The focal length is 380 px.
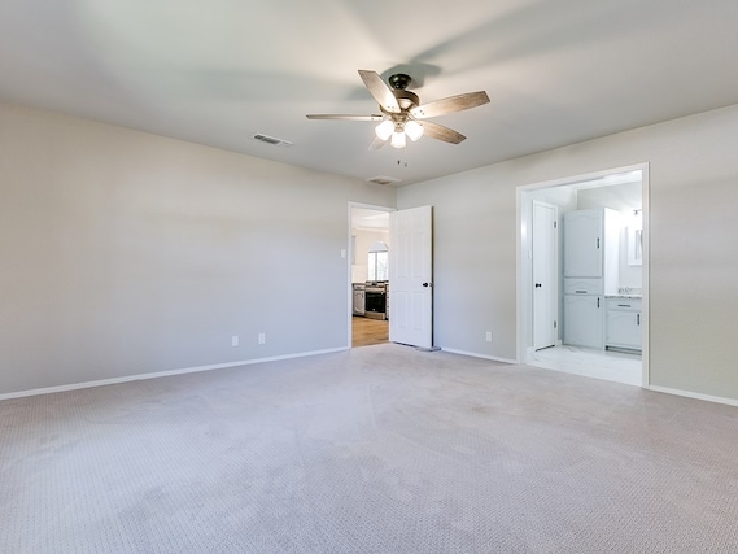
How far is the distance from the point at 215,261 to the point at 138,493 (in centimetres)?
294

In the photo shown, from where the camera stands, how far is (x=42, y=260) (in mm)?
3558

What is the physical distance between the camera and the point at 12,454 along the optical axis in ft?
7.72

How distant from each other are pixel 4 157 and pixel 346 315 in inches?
155

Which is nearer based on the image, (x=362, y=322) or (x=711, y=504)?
(x=711, y=504)

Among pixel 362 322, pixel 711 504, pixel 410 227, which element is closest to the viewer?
pixel 711 504

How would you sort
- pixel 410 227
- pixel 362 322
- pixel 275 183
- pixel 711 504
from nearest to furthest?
pixel 711 504, pixel 275 183, pixel 410 227, pixel 362 322

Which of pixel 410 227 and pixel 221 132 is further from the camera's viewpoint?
pixel 410 227

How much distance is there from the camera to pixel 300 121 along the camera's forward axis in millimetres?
3565

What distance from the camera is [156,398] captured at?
337cm

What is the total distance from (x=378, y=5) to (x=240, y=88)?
1407 mm

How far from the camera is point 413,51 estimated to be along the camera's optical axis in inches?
94.3

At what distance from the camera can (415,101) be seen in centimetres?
273

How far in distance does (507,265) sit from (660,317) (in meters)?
1.69

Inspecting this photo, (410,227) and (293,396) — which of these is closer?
(293,396)

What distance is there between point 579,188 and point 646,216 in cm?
273

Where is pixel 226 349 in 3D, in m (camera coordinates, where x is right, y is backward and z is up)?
(-1.69, -4.55, -0.86)

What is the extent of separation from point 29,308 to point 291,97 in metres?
2.98

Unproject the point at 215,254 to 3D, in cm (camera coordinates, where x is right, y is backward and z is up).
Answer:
(-178, -450, 26)

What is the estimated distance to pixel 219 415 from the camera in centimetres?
295

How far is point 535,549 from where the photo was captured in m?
1.46

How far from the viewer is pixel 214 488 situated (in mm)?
1948

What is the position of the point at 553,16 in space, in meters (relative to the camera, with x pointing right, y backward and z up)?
(1.03, -2.04, 1.45)
